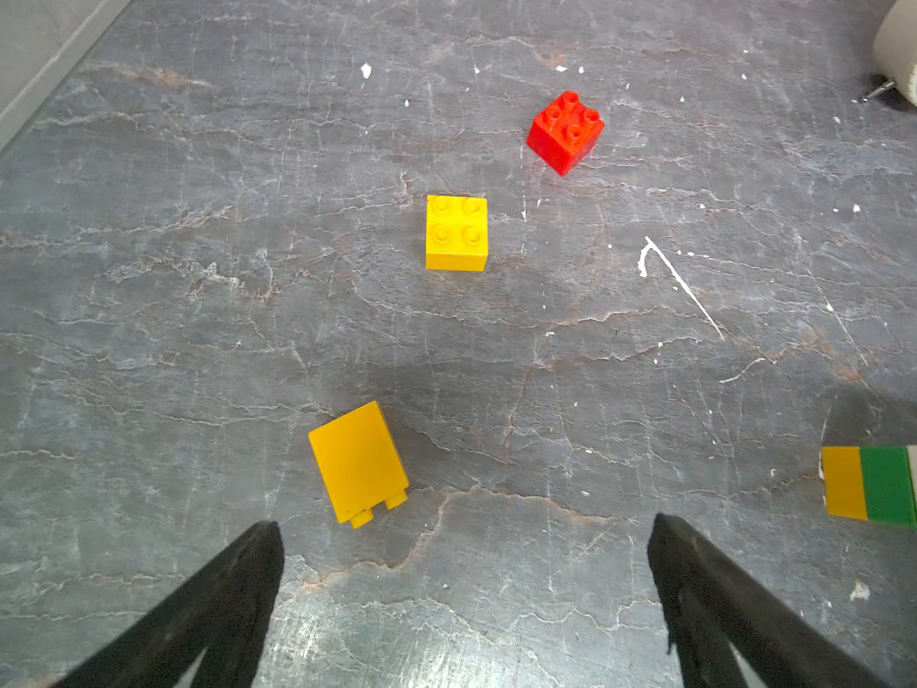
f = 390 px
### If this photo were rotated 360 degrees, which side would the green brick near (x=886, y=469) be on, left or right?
right

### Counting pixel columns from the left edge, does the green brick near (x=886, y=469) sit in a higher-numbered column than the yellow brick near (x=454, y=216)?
yes

